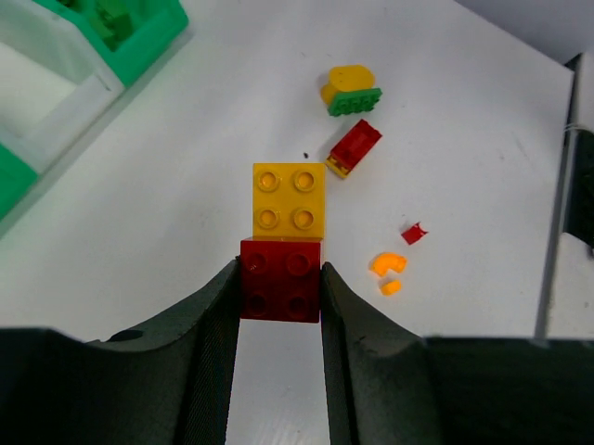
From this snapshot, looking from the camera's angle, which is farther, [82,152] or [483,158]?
[483,158]

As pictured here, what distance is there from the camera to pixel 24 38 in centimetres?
35.3

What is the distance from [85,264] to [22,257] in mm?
51

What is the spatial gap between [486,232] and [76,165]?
1.541 feet

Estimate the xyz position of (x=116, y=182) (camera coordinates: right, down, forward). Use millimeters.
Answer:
(-178, -42, 358)

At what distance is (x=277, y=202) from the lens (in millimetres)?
155

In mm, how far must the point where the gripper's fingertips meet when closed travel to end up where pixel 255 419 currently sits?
225

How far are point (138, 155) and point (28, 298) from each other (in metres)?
0.16

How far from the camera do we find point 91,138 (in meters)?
0.37

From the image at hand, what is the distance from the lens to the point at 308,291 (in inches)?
5.38

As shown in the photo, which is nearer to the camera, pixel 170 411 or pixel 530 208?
pixel 170 411

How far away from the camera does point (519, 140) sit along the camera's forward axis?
528 mm

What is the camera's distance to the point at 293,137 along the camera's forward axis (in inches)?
16.90

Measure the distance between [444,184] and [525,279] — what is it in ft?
0.50

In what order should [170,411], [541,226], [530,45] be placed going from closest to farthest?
[170,411] → [541,226] → [530,45]

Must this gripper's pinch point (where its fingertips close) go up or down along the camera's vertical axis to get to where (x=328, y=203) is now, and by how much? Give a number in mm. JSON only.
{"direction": "up", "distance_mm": 42}

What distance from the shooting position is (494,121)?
52.8cm

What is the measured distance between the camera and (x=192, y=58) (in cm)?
43.5

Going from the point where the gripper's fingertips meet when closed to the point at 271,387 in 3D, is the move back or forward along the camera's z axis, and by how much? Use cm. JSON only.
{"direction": "forward", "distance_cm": 17.6}

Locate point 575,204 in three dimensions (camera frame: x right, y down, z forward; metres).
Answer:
(0.385, -0.028, 0.493)

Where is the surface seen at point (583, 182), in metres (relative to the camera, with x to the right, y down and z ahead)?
(0.408, -0.061, 0.509)

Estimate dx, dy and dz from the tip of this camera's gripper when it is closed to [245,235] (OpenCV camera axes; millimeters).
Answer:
(-45, -7, 222)

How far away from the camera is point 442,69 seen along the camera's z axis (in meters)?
0.54

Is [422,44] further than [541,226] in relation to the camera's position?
Yes

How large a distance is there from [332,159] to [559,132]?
1.333ft

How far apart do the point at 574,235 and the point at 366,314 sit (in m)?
0.52

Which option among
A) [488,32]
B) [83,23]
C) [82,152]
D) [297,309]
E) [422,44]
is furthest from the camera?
[488,32]
